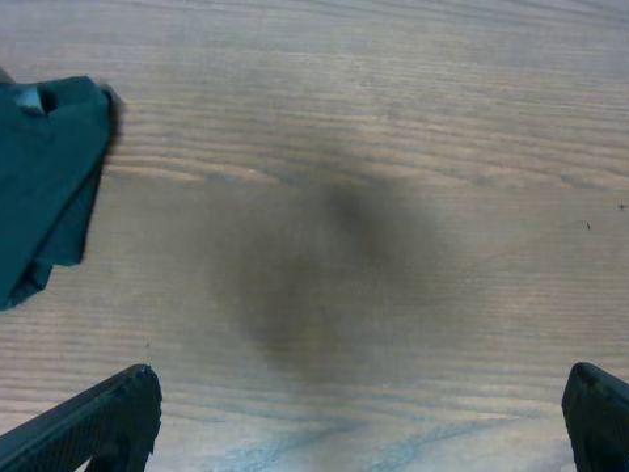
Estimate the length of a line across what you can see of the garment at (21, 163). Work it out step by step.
True size ≈ 16.2 cm
Opposite edges: (21, 85), (21, 300)
Size in the image = 300 − 85 = 215 px
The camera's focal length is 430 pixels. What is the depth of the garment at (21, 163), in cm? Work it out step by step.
Distance = focal length × true size ÷ size in the image = 430 × 16.2 ÷ 215 = 32.4 cm
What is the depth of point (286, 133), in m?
0.366
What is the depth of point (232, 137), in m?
0.361
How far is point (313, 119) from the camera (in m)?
0.373
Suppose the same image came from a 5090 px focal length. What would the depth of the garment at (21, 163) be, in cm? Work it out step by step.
Distance = focal length × true size ÷ size in the image = 5090 × 16.2 ÷ 215 = 383.5 cm
